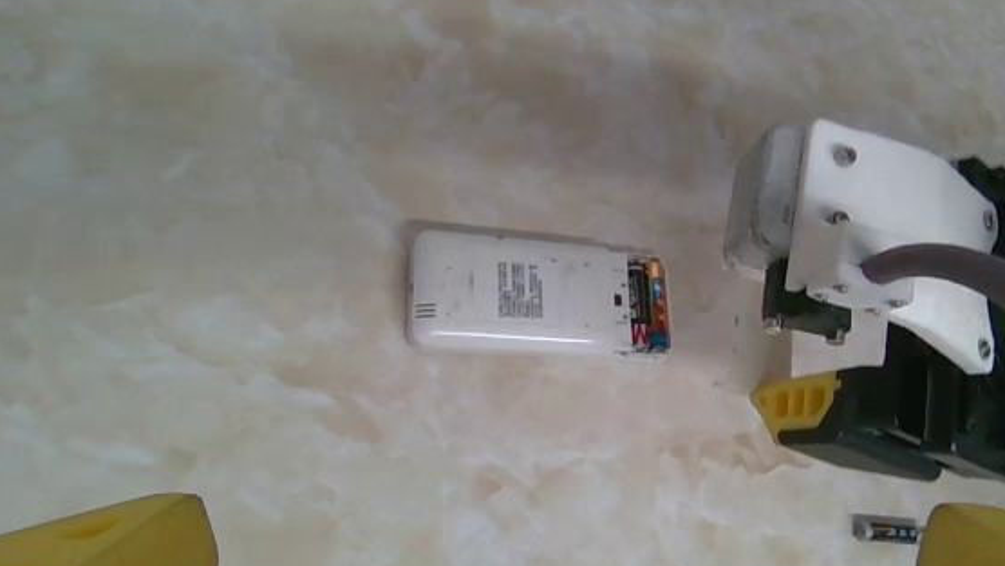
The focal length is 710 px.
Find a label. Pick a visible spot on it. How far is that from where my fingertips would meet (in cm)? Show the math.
Where the fingertips would meet: at (567, 535), depth ≈ 9.4 cm
Label: at (519, 279), depth ≈ 32.3 cm
Forward = object depth − fingertip depth = 32.3 − 9.4 = 22.9 cm
Right of the fingertips ≈ -2.0 cm
Down from the fingertips ≈ -3.3 cm
Distance = √(forward² + right² + down²) = √(22.9² + (-2.0)² + (-3.3)²) = 23.2 cm
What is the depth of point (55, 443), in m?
0.26
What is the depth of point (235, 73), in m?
0.33
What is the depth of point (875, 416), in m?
0.22
